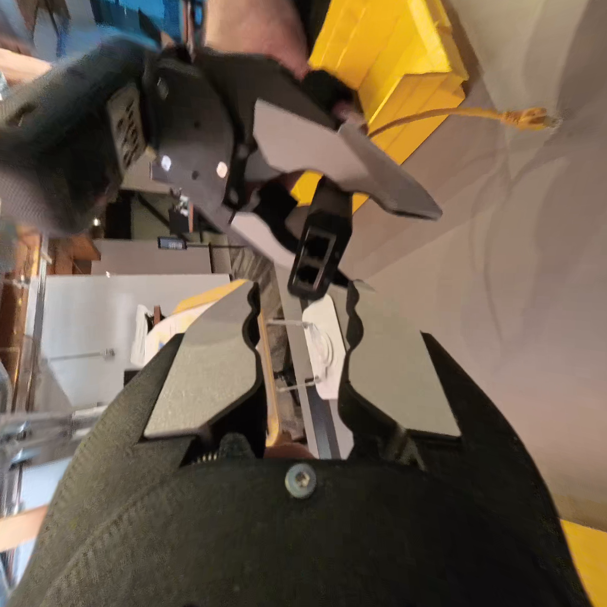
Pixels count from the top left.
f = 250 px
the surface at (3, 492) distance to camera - 218.1 cm
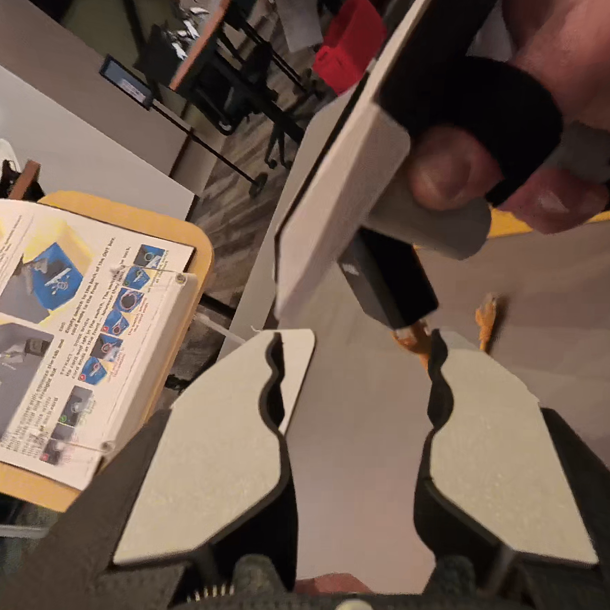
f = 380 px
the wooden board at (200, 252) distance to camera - 48.2 cm
